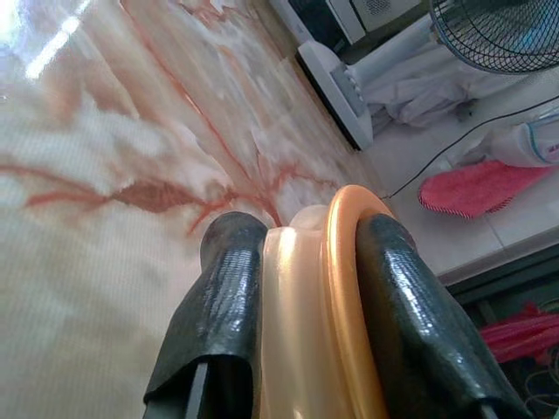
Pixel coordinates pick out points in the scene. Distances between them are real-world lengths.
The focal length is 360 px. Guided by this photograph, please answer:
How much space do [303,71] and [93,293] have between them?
58.9 centimetres

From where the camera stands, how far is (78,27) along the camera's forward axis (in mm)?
152

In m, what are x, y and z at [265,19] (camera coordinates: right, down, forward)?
(-0.031, -0.303, 0.549)

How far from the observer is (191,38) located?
0.838 ft

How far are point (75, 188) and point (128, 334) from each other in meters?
0.049

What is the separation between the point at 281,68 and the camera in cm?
46.4

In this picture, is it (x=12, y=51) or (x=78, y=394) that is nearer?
(x=78, y=394)

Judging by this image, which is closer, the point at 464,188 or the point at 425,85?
the point at 464,188

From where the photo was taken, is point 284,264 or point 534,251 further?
point 534,251

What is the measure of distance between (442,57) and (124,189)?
2.964ft

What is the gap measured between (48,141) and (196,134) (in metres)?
0.088

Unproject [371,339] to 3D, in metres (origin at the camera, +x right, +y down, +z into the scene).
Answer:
(0.017, 0.025, 0.070)

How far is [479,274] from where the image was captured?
2.740 ft

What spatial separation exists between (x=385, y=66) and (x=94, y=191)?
2.413 ft

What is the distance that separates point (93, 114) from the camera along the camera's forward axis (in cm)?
13.4

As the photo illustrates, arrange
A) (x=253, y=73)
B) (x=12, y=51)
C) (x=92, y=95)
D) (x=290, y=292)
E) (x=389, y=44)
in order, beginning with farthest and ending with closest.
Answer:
1. (x=389, y=44)
2. (x=253, y=73)
3. (x=92, y=95)
4. (x=12, y=51)
5. (x=290, y=292)

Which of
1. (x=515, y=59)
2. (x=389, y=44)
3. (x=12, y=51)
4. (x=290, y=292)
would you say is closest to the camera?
(x=290, y=292)

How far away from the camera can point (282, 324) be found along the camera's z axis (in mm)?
71

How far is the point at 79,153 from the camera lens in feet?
0.393

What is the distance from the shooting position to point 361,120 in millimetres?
650

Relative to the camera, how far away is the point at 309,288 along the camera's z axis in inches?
2.95

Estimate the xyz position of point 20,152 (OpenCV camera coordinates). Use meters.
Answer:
(-0.078, -0.018, 0.102)

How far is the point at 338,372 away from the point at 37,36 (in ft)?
0.505
